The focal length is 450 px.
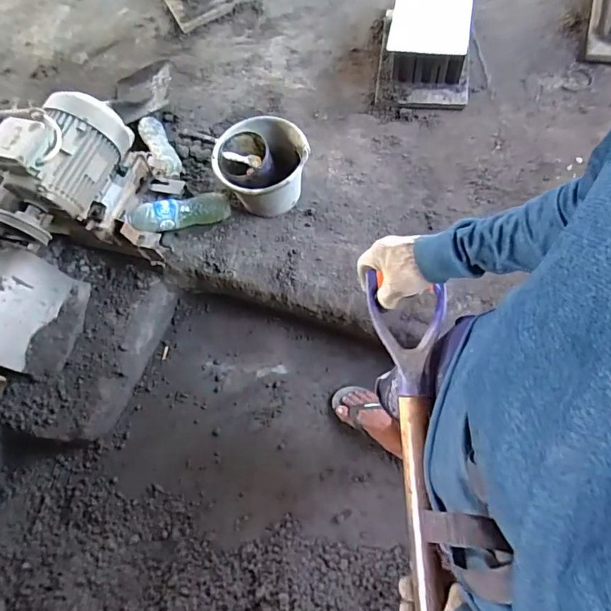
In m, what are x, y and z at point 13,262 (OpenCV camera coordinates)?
(-0.742, -0.113, 1.108)

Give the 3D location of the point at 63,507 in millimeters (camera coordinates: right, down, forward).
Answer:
(-648, 527, 1273)

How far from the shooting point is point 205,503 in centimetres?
125.9

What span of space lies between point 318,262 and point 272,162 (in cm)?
30.7

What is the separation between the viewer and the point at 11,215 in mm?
980

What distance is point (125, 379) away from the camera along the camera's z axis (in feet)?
4.290

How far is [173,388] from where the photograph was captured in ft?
4.468

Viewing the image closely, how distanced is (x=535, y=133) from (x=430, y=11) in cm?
50.0

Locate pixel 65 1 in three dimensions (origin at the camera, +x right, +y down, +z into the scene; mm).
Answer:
(-952, -1207, 1593)

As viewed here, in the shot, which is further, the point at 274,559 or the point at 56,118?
the point at 274,559

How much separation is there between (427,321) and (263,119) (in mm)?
700

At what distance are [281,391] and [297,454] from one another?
0.166m

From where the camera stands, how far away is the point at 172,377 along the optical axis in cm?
137.2

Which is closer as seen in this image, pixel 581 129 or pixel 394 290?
pixel 394 290

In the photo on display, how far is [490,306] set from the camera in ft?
3.747

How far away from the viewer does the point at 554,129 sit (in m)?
1.315

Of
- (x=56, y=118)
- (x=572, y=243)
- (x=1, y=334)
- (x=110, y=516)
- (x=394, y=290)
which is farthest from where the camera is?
(x=110, y=516)

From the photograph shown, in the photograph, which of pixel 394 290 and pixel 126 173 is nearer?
pixel 394 290

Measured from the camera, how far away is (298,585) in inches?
45.64

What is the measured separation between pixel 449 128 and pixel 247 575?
1341mm

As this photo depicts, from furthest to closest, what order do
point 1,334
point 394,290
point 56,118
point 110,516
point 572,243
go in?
point 110,516
point 1,334
point 56,118
point 394,290
point 572,243

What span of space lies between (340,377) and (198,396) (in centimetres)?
41.1

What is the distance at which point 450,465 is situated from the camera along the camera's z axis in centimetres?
47.9
